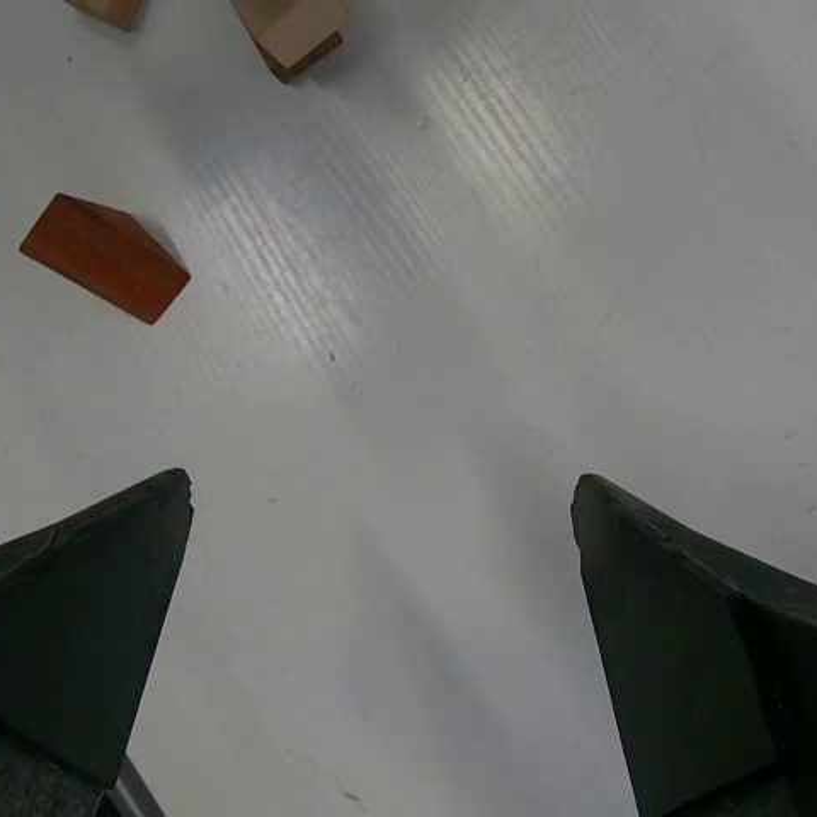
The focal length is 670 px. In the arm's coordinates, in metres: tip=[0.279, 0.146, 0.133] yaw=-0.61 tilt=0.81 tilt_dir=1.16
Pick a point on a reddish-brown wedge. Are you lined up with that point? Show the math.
Reddish-brown wedge: at (104, 254)
Where the gripper would land if it went straight down: (456, 426)
Gap right in the image ≈ -0.139 m
Gap up in the image ≈ 0.069 m
Image right, in the arm's axes = (cos(yaw), sin(yaw)) = (cos(-0.61), sin(-0.61)) = (0.820, -0.573)
Image up, in the arm's axes = (-sin(yaw), cos(yaw)) = (0.573, 0.820)
Move = gap right * image right + gap up * image up = -0.139 * (0.820, -0.573) + 0.069 * (0.573, 0.820) = (-0.074, 0.136) m
New position = tip + move = (0.279, 0.146) + (-0.074, 0.136) = (0.205, 0.282) m
Distance to move = sqrt((-0.074)^2 + 0.136^2) = 0.155 m
Lined up (within 0.02 m)? 0.155 >= 0.02, so no
